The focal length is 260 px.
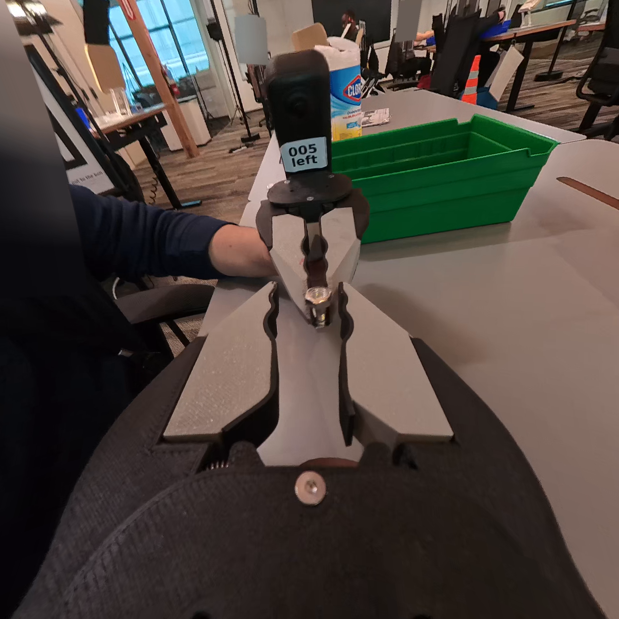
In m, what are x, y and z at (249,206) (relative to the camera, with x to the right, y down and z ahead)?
(-0.139, -0.238, 0.599)

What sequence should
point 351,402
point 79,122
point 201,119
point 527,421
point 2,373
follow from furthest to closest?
point 201,119 → point 79,122 → point 2,373 → point 527,421 → point 351,402

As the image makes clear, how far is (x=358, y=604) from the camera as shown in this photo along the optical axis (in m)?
0.037

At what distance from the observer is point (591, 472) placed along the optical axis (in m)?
0.170

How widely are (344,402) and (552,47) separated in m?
8.052

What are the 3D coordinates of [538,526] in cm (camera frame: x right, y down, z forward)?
(4.2, 4.0, 4.8)

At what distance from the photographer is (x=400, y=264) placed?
0.356 m

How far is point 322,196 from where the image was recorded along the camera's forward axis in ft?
0.696

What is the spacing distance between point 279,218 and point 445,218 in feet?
0.920

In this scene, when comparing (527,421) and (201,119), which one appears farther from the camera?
(201,119)

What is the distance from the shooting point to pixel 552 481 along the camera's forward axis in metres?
0.170

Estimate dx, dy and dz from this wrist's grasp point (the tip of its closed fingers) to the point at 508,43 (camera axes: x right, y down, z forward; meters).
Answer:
(2.502, -3.325, 3.110)

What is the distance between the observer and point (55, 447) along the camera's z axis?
237 millimetres

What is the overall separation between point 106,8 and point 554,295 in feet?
8.885

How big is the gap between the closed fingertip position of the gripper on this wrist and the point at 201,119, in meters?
6.208

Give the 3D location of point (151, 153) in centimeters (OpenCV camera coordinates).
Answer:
(-152.0, -150.2, 250.2)

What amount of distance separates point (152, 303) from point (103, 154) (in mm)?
503

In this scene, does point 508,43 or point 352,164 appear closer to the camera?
point 352,164

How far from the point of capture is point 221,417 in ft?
0.219

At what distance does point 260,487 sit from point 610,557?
0.224 m

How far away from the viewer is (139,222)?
15.16 inches

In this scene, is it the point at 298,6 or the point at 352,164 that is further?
the point at 298,6

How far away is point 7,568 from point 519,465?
34.9 centimetres

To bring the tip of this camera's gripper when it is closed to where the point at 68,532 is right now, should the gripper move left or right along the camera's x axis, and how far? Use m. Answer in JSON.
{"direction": "left", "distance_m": 0.043}

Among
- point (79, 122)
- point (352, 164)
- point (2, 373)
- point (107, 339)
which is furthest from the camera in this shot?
point (79, 122)

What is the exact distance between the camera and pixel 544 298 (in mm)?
275

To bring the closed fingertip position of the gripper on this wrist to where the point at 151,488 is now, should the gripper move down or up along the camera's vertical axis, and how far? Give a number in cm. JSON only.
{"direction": "down", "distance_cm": 5.1}
